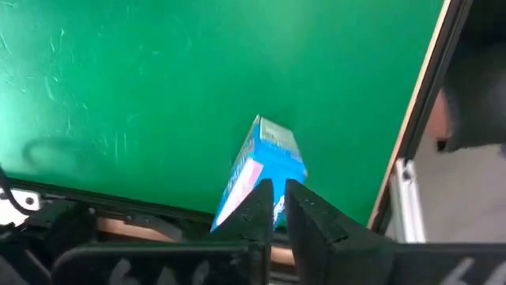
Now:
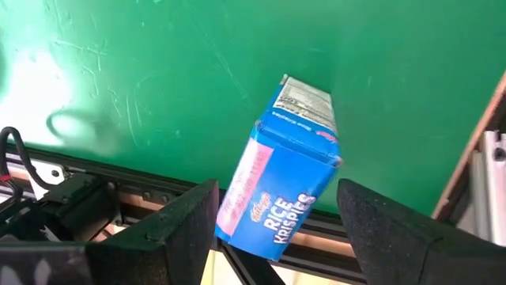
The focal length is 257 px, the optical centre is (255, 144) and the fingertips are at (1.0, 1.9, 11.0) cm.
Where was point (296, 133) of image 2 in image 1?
[280, 157]
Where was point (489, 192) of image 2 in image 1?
[401, 204]
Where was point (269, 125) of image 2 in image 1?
[260, 149]
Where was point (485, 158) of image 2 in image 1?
[398, 179]
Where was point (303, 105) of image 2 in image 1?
[277, 138]
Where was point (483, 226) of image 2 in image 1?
[399, 231]
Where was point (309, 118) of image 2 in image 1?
[284, 146]
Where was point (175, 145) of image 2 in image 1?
[158, 172]
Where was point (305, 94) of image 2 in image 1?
[277, 130]
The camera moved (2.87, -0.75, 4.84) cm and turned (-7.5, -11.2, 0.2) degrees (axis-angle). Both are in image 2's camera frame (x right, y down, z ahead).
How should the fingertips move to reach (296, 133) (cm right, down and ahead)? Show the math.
Same point in image 1: (280, 157)
Lens distortion: small
Corrected for the turn = (280, 157) rotated by (7.5, 11.2, -0.2) degrees = (333, 123)
Parallax in x = 333 - 296 = 37 px
Pixels from centre = 333 - 255 = 78 px
Depth = (focal length · move right - pixels from centre · move ahead) / parallax = (257 · 2.87 - 78 · 4.84) / 37 = (737.59 - 377.52) / 37 = 360.07 / 37 = 9.7 cm
Right of the camera = (x - centre x) · depth / focal length = (296 - 255) · 9.7 / 257 = 1.5 cm
Down from the camera = (y - centre y) · depth / focal length = (133 - 144) · 9.7 / 257 = -0.4 cm
From the fingertips = (right, down, depth) - fingertips = (1.5, -0.4, 9.7) - (1.0, 1.9, 11.0) = (0.5, -2.3, -1.3) cm
Would closing now pinch that exact spot? no
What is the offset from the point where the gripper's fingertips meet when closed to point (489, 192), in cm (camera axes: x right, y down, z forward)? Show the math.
Same point in image 1: (401, 204)
Lens distortion: small
Corrected for the turn = (401, 204) rotated by (7.5, 11.2, -0.2) degrees = (472, 175)
Parallax in x = 472 - 489 = -17 px
Pixels from centre = 472 - 255 = 217 px
Depth = (focal length · move right - pixels from centre · move ahead) / parallax = (257 · 2.87 - 217 · 4.84) / (-17) = (737.59 - 1050.28) / (-17) = -312.69 / (-17) = 18.4 cm
Right of the camera ≈ 17.0 cm
Down from the camera ≈ 3.5 cm
From the fingertips = (right, down, depth) - fingertips = (17.0, 3.5, 18.4) - (1.0, 1.9, 11.0) = (16.0, 1.6, 7.4) cm
Would closing now pinch that exact spot? no
